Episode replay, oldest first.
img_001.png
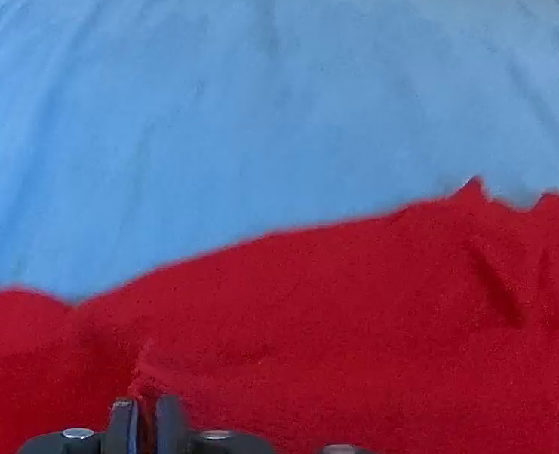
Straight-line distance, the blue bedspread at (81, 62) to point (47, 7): 135 millimeters.
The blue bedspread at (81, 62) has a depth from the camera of 381 millimeters.
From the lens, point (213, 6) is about 478 millimeters away.
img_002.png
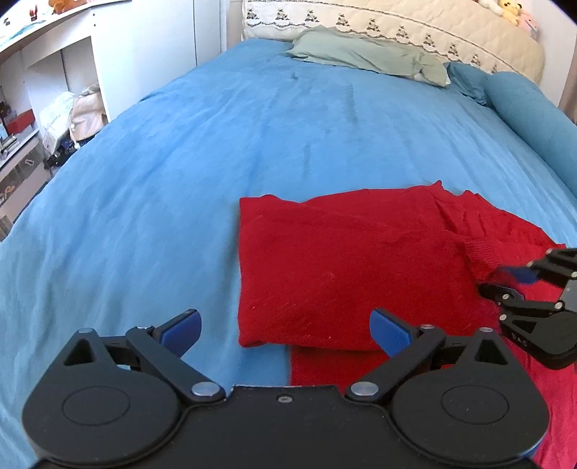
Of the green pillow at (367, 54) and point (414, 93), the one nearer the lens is point (414, 93).
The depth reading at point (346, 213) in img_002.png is 267 millimeters.
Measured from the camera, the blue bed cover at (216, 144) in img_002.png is 348 millimeters away.
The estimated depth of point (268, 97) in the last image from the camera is 479 millimeters.
